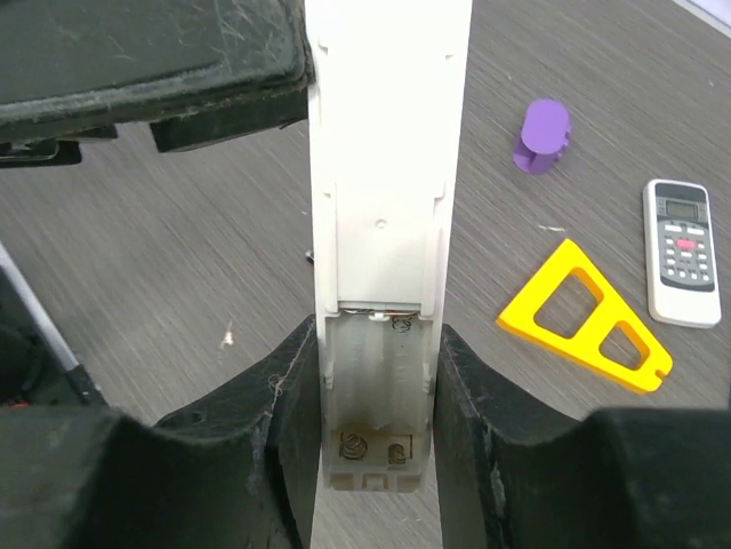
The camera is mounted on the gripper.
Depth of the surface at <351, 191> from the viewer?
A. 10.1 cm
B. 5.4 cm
A
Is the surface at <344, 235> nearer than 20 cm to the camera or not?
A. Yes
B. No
A
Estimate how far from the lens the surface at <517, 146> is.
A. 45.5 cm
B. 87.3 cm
A
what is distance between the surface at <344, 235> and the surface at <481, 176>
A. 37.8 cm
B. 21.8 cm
A
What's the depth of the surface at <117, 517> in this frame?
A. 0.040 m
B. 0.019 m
A
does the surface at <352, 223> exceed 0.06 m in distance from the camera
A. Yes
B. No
A
